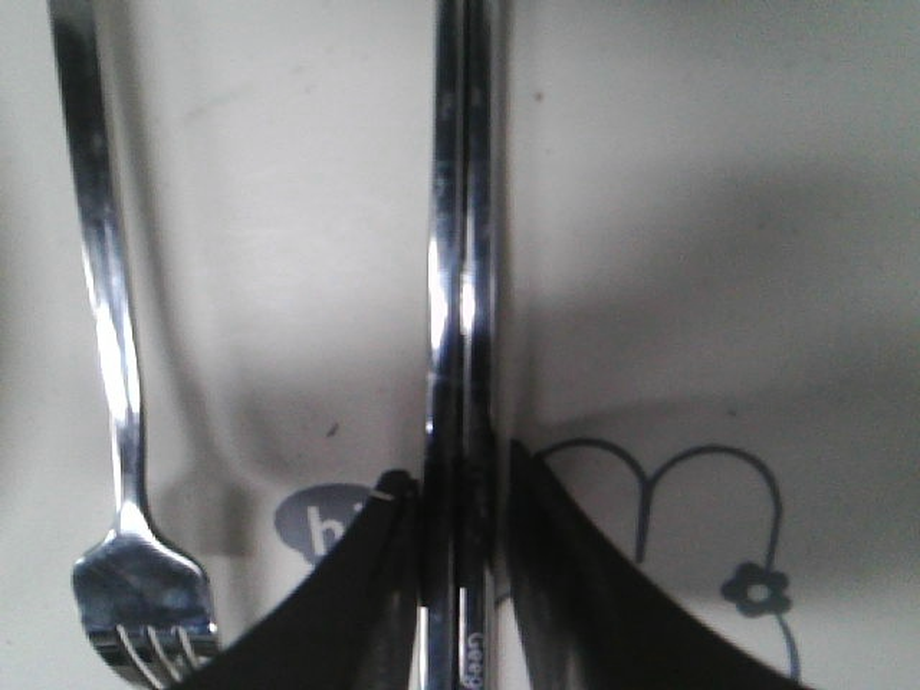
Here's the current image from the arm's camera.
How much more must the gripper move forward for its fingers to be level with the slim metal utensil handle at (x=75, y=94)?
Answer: 17 mm from the fingertips.
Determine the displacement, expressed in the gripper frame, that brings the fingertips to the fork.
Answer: You'd move 55 mm to the left, 12 mm down and 2 mm back.
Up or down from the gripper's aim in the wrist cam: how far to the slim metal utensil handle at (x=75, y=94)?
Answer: 66 mm up relative to the gripper axis.
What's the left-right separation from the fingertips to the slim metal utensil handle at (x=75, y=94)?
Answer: Best guess: 62 mm to the left.
